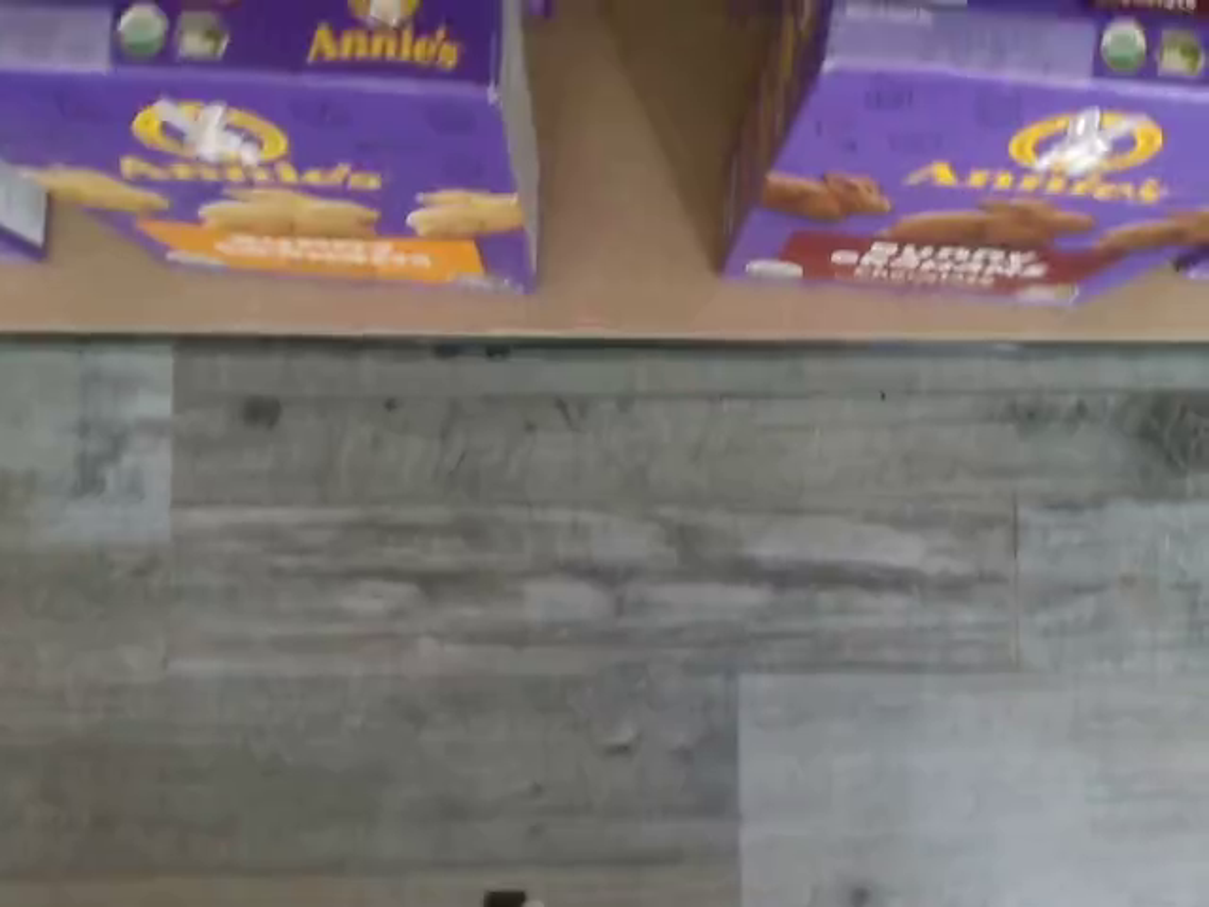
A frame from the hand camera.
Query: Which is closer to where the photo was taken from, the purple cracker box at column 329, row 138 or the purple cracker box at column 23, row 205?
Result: the purple cracker box at column 329, row 138
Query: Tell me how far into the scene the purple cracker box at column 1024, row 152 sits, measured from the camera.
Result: around 28.2 cm
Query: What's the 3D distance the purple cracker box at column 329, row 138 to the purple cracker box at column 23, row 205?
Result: around 20.6 cm
